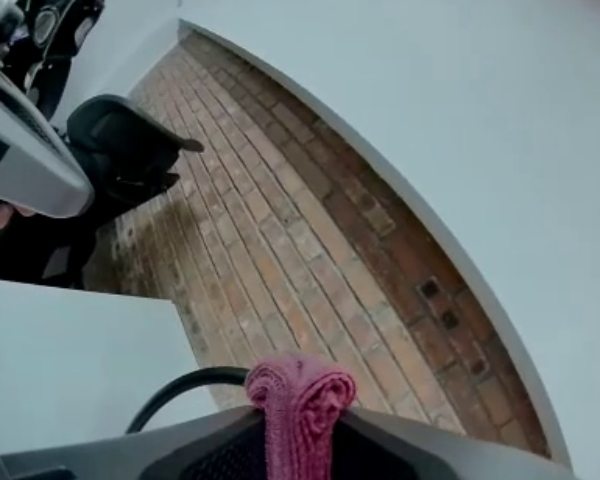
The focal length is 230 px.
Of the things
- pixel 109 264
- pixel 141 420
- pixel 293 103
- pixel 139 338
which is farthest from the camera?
pixel 109 264

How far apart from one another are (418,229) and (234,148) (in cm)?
64.0

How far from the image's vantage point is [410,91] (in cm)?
44.7

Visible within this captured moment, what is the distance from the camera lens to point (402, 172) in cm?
40.5

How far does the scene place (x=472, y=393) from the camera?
35.1cm

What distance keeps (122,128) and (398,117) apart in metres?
0.537

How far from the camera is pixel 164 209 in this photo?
850 millimetres

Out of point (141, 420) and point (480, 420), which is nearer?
point (141, 420)

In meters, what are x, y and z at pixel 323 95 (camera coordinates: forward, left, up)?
(0.531, -0.053, 0.339)

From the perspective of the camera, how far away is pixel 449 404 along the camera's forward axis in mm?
360

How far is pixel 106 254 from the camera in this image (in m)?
0.957

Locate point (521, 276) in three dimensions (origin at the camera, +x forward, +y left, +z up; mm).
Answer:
(281, -338, -39)

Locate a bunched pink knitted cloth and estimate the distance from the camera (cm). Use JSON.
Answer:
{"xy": [301, 430], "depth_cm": 7.4}

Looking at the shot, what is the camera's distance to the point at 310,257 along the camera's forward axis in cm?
57.5

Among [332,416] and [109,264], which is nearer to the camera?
[332,416]

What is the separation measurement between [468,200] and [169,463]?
1.495 ft

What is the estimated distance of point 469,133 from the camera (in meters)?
0.375

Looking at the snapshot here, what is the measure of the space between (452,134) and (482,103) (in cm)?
10.8
